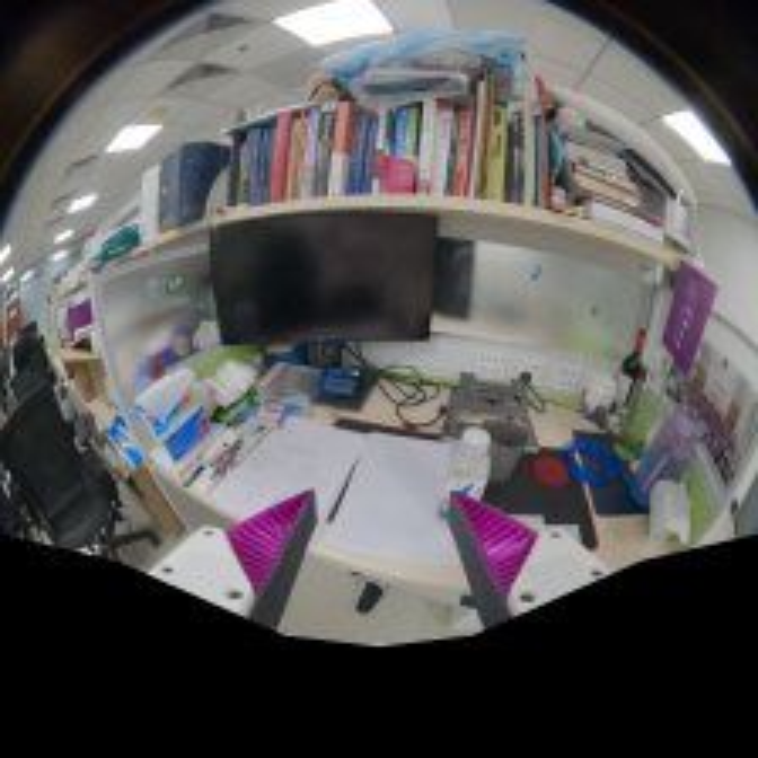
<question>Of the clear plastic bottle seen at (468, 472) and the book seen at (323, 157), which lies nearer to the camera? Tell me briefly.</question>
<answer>I'd say the clear plastic bottle.</answer>
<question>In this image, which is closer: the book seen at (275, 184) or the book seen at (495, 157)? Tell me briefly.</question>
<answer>The book seen at (495, 157), it seems.</answer>
